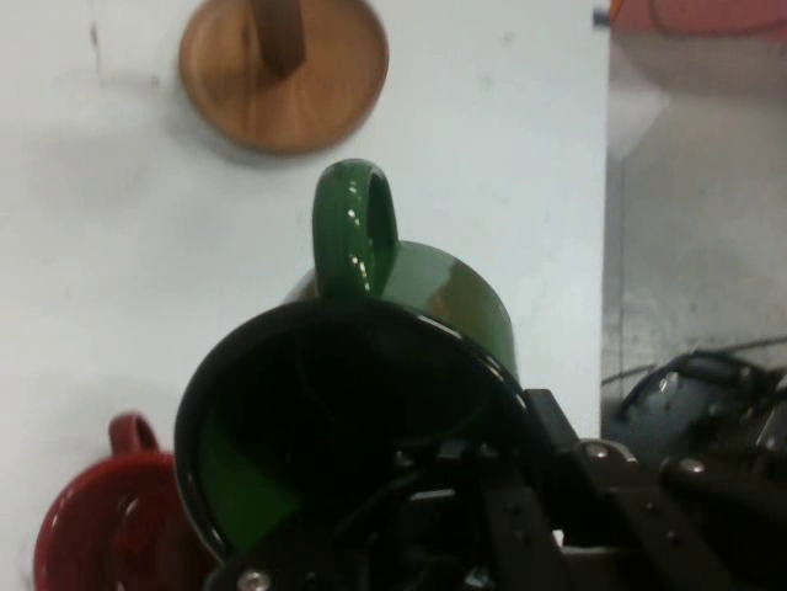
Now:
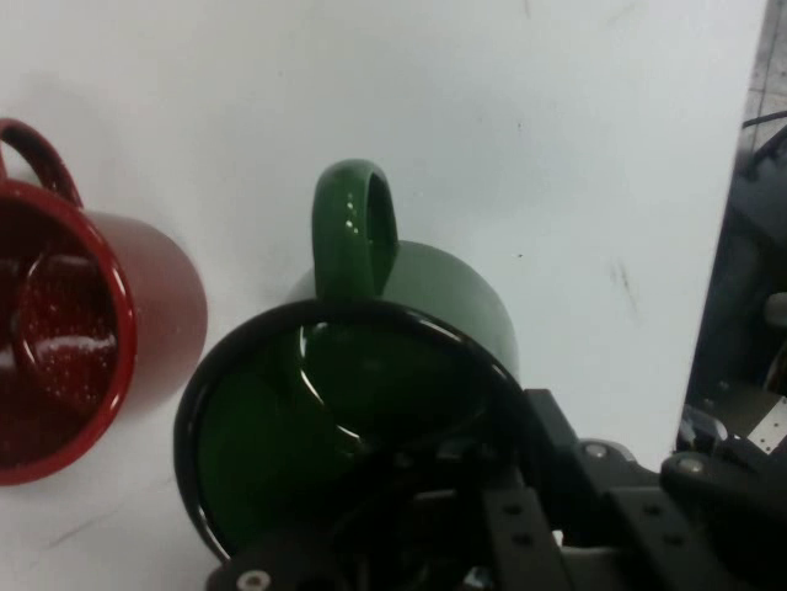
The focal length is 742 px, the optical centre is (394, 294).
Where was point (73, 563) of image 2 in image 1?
out of view
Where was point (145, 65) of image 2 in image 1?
hidden
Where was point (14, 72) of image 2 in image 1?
[118, 370]
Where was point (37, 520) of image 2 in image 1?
out of view
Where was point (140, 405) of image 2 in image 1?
out of view
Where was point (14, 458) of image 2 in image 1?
out of view
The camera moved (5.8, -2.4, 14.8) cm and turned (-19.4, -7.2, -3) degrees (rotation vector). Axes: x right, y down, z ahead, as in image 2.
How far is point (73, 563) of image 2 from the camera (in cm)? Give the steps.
Same point in image 1: out of view, so can't triangulate
Estimated depth ≈ 34.1 cm
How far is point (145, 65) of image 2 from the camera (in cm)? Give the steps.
Same point in image 1: hidden, so can't triangulate
Estimated depth ≈ 33.2 cm
